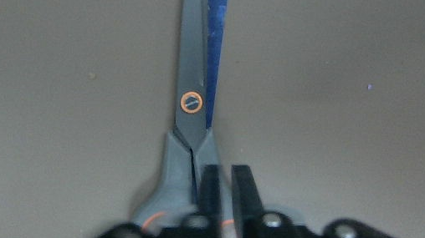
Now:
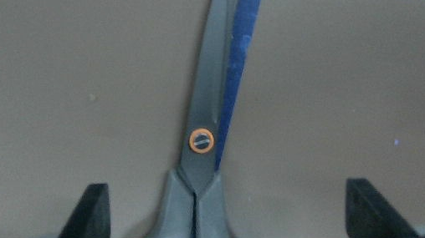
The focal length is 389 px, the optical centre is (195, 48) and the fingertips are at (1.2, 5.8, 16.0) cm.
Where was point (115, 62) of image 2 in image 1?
[108, 42]
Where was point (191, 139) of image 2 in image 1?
[182, 102]
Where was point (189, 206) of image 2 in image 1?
[187, 161]
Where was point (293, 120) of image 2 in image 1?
[272, 77]
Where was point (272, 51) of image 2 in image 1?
[246, 17]
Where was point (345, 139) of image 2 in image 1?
[321, 88]
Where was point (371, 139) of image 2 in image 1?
[346, 86]
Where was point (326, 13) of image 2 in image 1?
out of view
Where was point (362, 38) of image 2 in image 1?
out of view
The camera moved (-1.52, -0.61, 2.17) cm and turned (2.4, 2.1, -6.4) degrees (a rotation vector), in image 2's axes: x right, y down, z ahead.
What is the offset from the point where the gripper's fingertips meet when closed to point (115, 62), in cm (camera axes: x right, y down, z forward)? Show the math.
Same point in image 1: (108, 42)
Lens distortion: small
With the camera's turn undone = (108, 42) rotated by (-2.4, -2.1, 6.4) degrees = (93, 48)
Parallax in x = 93 - 115 = -22 px
Pixels from centre = 93 - 195 = -102 px
Depth = (focal length * move right - pixels from centre * move ahead) / parallax = (389 * (-1.52) - (-102) * 2.17) / (-22) = (-591.28 - (-221.34)) / (-22) = -369.94 / (-22) = 16.8 cm
Right of the camera = (x - centre x) * depth / focal length = (115 - 195) * 16.8 / 389 = -3.5 cm
Down from the camera = (y - centre y) * depth / focal length = (62 - 48) * 16.8 / 389 = 0.6 cm
Offset = (right, down, depth) - fingertips = (-3.5, 0.6, 16.8) - (1.2, 5.8, 16.0) = (-4.7, -5.2, 0.8) cm
Between the fingers? no
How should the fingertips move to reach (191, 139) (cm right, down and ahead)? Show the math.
Same point in image 1: (182, 102)
Lens distortion: small
With the camera's turn undone = (182, 102) rotated by (-2.4, -2.1, 6.4) degrees = (161, 116)
Parallax in x = 161 - 191 = -30 px
Pixels from centre = 161 - 195 = -34 px
Depth = (focal length * move right - pixels from centre * move ahead) / parallax = (389 * (-1.52) - (-34) * 2.17) / (-30) = (-591.28 - (-73.78)) / (-30) = -517.5 / (-30) = 17.2 cm
Right of the camera = (x - centre x) * depth / focal length = (191 - 195) * 17.2 / 389 = -0.2 cm
Down from the camera = (y - centre y) * depth / focal length = (139 - 48) * 17.2 / 389 = 4.0 cm
Offset = (right, down, depth) - fingertips = (-0.2, 4.0, 17.2) - (1.2, 5.8, 16.0) = (-1.4, -1.8, 1.2) cm
Between the fingers? maybe
